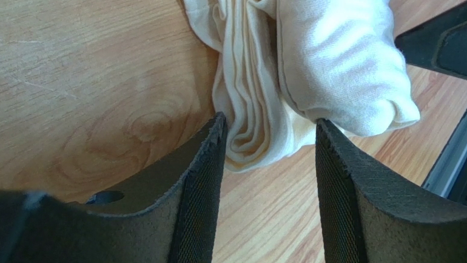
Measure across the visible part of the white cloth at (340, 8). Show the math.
Actual size ≈ 4.1 cm
Edges: (276, 19), (388, 1)
Apparent size = sqrt((388 - 276)^2 + (19 - 1)^2) = 113 px
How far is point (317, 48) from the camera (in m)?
0.126
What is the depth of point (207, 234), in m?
0.105
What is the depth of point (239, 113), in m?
0.144
